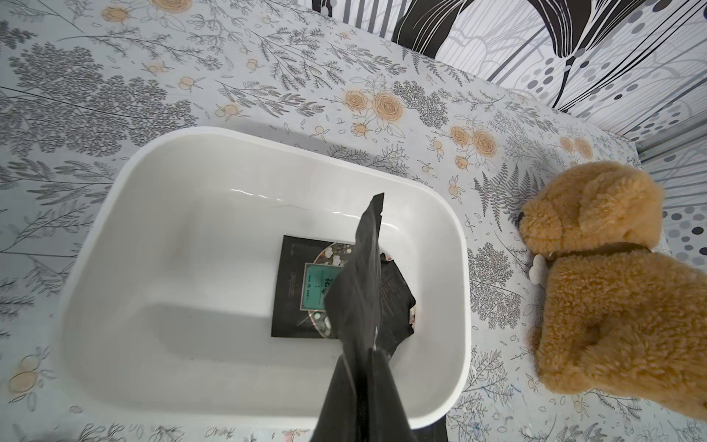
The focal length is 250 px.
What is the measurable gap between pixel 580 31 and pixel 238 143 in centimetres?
45.6

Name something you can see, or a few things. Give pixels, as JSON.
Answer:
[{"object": "black sachet", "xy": [363, 267]}]

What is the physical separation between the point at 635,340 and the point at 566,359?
2.30 inches

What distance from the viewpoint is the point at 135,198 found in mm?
154

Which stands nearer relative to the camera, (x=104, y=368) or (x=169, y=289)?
(x=104, y=368)

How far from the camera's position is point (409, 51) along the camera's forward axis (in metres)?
0.360

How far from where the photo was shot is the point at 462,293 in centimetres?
19.9

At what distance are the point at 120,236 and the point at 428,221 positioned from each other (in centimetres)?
22.1

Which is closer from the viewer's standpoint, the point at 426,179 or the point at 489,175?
the point at 426,179

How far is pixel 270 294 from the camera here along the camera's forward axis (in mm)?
208

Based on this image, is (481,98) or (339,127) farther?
(481,98)

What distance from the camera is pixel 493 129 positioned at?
14.41 inches

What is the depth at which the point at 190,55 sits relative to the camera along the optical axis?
0.254 meters

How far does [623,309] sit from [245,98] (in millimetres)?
408

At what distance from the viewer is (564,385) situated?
0.245 meters

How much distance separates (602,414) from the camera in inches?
11.01

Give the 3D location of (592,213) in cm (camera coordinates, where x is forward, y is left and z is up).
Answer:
(24.5, -23.3, 0.9)

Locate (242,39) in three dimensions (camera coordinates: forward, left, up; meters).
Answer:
(0.278, 0.129, 0.192)
